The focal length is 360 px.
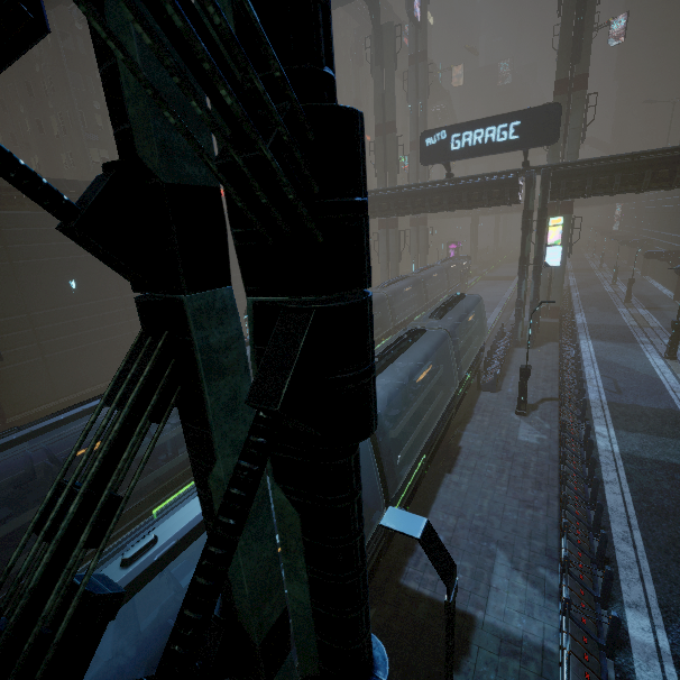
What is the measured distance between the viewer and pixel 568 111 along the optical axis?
29.5 metres

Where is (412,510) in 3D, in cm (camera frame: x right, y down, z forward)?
(268, 632, 1326)

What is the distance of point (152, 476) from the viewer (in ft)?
36.3

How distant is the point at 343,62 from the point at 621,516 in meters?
84.6

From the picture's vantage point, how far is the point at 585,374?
21829 millimetres

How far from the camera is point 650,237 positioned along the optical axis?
173 feet

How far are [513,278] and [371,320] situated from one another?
70.5 metres

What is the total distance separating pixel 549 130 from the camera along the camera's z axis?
2034cm

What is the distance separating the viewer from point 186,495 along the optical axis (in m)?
12.0

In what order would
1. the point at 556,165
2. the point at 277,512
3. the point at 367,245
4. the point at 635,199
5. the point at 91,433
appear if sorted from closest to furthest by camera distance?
1. the point at 367,245
2. the point at 277,512
3. the point at 91,433
4. the point at 556,165
5. the point at 635,199

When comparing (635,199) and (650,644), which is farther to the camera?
(635,199)

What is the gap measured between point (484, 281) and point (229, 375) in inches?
2691

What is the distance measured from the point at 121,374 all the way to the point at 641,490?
16.4m

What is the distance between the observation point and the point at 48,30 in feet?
7.55

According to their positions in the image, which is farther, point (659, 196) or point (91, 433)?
point (659, 196)

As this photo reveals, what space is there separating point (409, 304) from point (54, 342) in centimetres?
2724

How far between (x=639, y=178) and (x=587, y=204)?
5556 cm

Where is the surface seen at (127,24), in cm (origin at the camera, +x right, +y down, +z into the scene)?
(-86, -128, 146)

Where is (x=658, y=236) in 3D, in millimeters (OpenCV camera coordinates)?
(41626, -13518, 48260)

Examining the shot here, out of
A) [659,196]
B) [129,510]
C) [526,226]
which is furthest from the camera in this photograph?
[659,196]

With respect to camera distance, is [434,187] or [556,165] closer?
[556,165]

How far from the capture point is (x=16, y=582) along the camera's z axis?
58.8 inches

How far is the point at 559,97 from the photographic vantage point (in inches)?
1149
